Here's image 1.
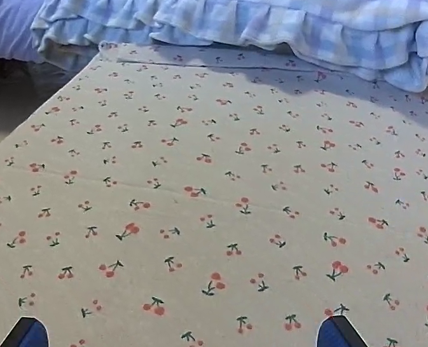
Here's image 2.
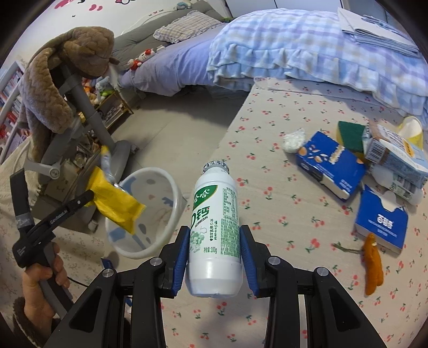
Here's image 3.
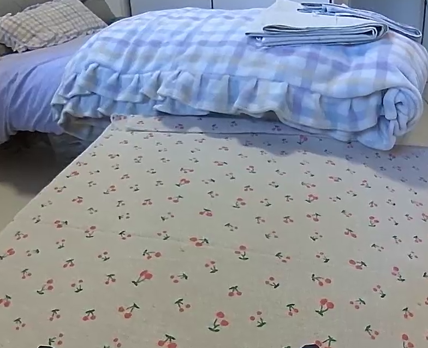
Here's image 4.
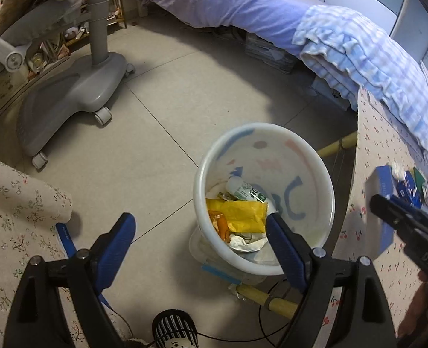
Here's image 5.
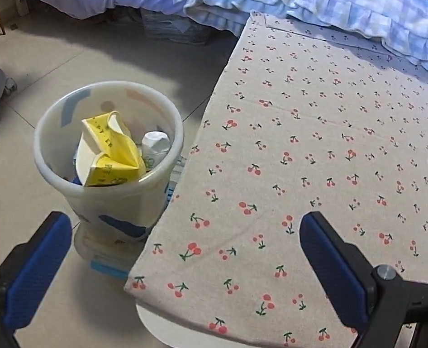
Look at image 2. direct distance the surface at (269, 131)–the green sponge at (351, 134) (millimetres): 137
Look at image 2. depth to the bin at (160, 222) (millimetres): 466
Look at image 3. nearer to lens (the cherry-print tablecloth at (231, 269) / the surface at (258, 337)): surface at (258, 337)
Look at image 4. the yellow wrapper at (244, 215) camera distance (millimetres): 304
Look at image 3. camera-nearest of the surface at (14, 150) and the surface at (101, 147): surface at (101, 147)
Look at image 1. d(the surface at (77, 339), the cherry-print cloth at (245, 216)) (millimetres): 152
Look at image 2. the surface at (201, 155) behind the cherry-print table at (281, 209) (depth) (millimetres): 535
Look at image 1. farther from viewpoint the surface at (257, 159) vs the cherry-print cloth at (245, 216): surface at (257, 159)
